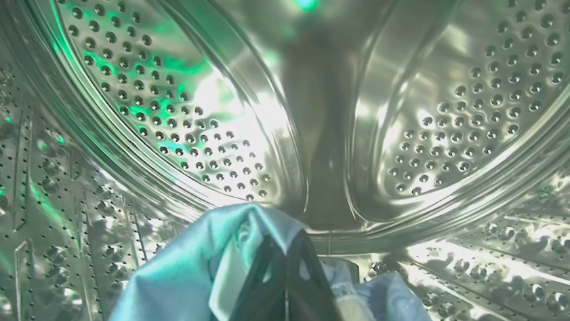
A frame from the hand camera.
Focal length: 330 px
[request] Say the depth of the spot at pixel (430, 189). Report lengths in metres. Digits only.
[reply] 0.313
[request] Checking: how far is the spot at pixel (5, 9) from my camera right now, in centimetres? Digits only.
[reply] 26.5
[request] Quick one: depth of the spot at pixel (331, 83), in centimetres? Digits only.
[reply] 29.4
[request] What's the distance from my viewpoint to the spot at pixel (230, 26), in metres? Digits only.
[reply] 0.282
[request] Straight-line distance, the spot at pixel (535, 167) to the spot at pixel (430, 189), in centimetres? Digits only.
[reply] 8.8
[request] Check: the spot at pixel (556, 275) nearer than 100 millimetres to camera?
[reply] Nope
